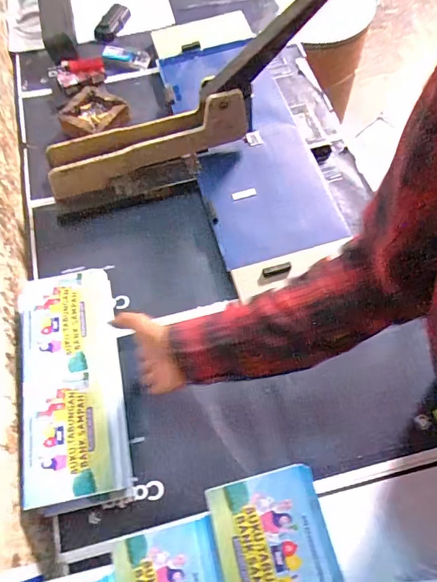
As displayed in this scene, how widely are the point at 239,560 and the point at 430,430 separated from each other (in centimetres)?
32.2

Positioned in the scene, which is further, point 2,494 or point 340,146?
point 340,146

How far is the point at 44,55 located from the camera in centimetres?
95.0

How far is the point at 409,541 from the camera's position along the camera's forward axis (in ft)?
1.753

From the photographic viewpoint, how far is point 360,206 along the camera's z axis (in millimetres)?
781

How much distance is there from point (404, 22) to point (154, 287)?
7.848ft

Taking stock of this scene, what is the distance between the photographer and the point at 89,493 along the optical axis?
1.711 feet

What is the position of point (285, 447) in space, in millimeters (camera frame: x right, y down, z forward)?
(94, 220, 610)

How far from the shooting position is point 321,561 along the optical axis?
15.97 inches

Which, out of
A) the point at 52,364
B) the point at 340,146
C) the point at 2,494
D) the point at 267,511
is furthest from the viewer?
the point at 340,146

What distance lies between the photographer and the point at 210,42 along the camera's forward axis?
3.479 feet

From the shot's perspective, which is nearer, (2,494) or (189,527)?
(189,527)

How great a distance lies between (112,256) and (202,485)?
1.285ft

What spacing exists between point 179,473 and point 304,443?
17.9 centimetres

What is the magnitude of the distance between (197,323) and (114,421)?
7.63 inches

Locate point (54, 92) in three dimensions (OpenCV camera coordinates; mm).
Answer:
(-343, -415, 908)

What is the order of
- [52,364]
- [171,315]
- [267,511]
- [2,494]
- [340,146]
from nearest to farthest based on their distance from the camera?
[267,511], [2,494], [52,364], [171,315], [340,146]

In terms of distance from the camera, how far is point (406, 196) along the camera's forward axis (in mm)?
300

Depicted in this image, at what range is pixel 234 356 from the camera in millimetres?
467

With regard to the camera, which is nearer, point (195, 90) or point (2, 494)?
point (2, 494)

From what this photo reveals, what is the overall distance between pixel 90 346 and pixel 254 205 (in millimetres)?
365

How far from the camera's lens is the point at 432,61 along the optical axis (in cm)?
230.6

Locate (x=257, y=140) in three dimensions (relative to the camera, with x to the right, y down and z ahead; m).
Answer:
(0.071, -0.279, 0.803)
